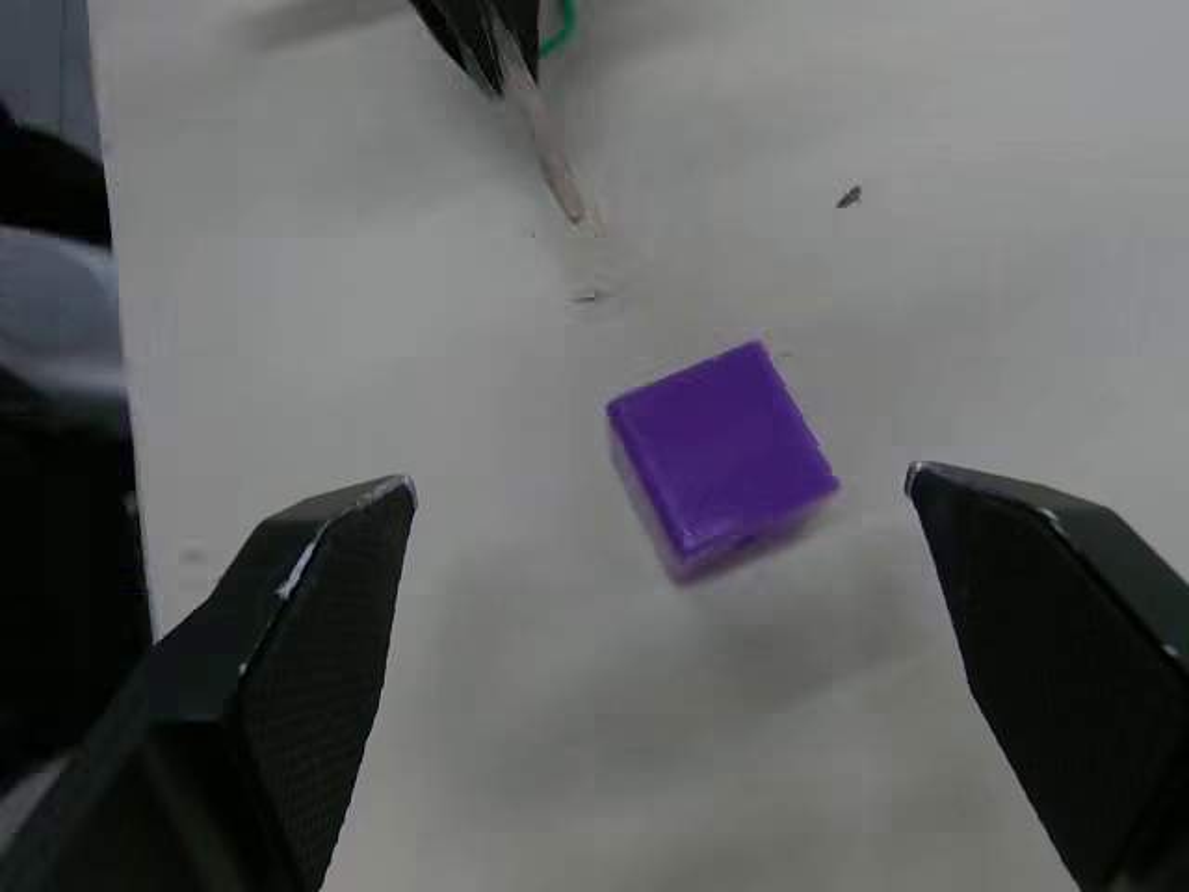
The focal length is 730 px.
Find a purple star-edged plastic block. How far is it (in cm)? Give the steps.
Pixel: (719, 456)
Edge pixels: (633, 498), (802, 415)
Span in the image = sqrt((802 - 633)**2 + (498 - 415)**2) = 188 px
Actual span ~ 3.1 cm
Depth = focal length * actual span / span in the image = 730 * 3.1 / 188 = 12.0 cm
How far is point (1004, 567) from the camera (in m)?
0.08
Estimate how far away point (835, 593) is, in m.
0.13
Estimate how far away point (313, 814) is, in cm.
6.6
